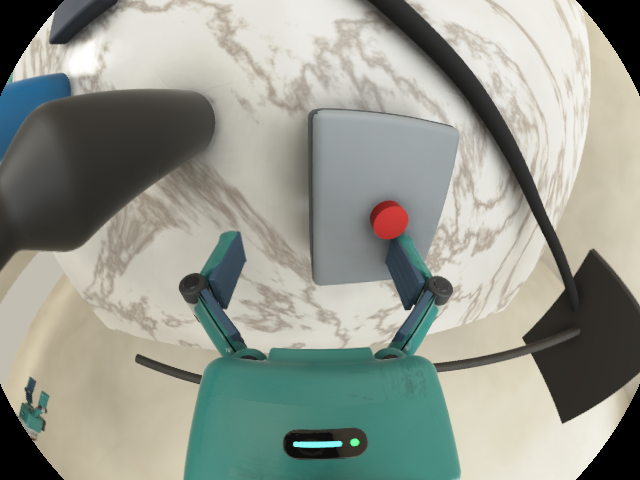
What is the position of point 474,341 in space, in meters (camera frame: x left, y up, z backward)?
(-0.710, -0.467, -0.711)

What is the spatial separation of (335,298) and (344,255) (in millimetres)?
118

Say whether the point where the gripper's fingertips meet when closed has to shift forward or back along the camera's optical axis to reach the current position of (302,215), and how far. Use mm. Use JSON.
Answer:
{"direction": "forward", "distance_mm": 38}

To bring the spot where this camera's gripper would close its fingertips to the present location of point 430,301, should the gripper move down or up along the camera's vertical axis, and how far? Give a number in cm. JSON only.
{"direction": "down", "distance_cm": 2.4}

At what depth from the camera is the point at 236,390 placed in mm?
41

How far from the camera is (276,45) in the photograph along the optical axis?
96mm

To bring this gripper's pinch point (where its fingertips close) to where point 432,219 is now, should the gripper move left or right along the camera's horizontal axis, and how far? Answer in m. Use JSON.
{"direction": "right", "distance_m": 0.077}

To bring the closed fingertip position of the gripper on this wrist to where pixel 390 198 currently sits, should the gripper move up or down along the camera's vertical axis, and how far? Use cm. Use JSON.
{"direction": "up", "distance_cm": 2.8}

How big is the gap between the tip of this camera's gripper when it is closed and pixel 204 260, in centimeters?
12.8

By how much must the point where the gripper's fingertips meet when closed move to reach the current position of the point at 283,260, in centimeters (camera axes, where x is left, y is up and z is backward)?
(3.3, -1.5, -6.4)

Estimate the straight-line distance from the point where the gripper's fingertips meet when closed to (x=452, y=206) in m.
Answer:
0.15

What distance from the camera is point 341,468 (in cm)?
2.6

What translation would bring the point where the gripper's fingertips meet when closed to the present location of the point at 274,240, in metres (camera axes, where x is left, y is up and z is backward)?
(0.038, 0.004, -0.050)

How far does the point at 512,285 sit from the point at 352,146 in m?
0.45

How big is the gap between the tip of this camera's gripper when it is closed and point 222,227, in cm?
9.3

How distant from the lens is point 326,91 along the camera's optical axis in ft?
0.39

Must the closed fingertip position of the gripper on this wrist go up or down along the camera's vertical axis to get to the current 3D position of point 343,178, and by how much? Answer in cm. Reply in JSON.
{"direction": "up", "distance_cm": 3.7}

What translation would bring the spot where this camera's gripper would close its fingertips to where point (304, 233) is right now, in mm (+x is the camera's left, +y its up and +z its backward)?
(11, 10, -48)

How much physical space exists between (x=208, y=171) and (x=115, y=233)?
5.99 inches

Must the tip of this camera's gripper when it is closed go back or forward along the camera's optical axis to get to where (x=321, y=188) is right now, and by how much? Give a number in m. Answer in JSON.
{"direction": "back", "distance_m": 0.027}
